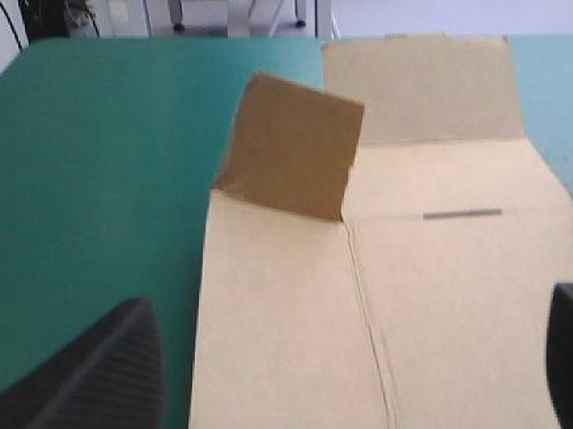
Relative to my gripper, is the box at (457, 280) on the left or the right? Tell me briefly.
Answer:
Right, no doubt.
